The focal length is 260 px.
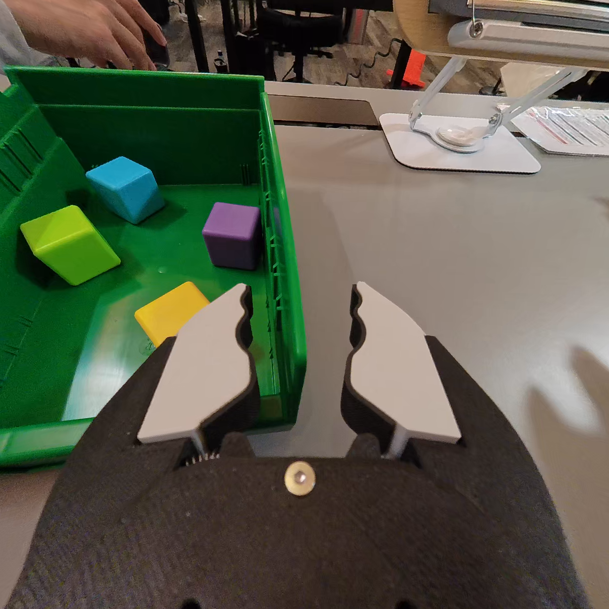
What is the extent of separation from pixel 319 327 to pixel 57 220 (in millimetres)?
226

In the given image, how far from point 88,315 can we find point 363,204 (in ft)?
0.982

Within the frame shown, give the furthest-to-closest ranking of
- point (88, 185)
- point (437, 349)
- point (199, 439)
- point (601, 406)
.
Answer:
point (88, 185) > point (601, 406) > point (437, 349) > point (199, 439)

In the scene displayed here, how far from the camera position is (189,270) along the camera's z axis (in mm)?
238

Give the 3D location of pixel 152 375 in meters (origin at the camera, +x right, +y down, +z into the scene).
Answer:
(-0.045, 0.021, 0.076)

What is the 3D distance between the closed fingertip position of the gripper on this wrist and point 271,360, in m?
0.077

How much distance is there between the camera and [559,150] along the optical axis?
1.365ft

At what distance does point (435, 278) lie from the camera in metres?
0.258

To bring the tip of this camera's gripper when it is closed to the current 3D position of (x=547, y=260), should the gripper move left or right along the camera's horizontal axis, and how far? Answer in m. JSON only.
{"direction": "right", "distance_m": 0.270}

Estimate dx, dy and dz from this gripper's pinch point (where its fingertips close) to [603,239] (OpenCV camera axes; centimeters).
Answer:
(36.2, -6.8, 16.4)

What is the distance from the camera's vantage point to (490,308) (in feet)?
0.795

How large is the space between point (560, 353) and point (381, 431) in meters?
0.255

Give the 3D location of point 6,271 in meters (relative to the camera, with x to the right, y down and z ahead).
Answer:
(-0.224, -0.025, 0.192)

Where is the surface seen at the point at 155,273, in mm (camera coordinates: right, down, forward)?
(-136, -29, 234)

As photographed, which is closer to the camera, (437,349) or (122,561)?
(122,561)

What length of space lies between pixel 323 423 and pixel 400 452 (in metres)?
0.124

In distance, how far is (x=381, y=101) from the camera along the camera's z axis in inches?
19.01

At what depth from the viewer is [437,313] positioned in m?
0.235

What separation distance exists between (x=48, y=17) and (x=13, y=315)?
0.279 m

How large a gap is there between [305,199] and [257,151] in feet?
0.241

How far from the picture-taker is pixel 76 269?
211 millimetres

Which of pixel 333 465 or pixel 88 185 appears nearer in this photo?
pixel 333 465

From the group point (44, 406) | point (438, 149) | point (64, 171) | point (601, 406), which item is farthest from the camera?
point (438, 149)

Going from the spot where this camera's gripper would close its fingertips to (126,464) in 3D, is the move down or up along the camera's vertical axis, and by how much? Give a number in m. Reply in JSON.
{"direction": "down", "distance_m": 0.044}

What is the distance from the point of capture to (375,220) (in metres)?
0.300

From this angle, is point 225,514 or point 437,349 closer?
point 225,514

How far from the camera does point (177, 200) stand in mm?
287
